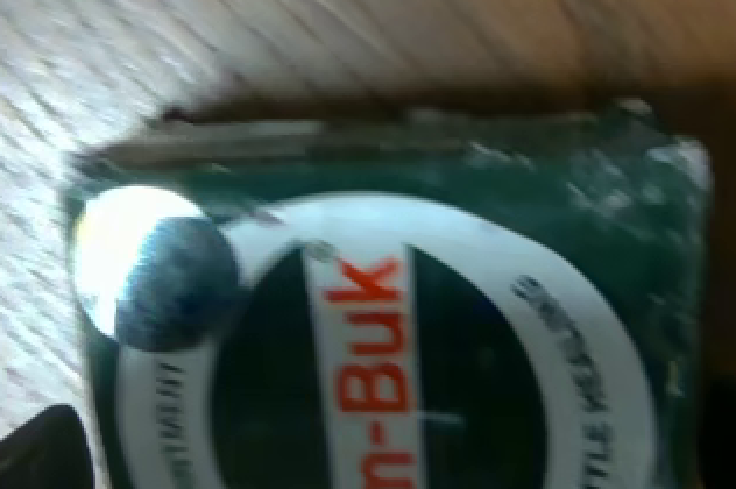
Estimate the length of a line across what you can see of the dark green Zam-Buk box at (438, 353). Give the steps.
Physical size ≈ 6.2 cm
Endpoints: (89, 353), (695, 353)
Size in pixels = 695 - 89 = 606 px
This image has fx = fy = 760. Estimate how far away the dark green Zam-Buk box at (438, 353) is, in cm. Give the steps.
Depth = focal length · physical size / size in pixels = 760 · 6.2 / 606 = 7.8 cm
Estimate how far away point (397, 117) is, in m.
0.09
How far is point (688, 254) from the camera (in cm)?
7.2
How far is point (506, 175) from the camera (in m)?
0.07
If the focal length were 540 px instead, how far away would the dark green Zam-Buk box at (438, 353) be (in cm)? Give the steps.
Depth = focal length · physical size / size in pixels = 540 · 6.2 / 606 = 5.5 cm
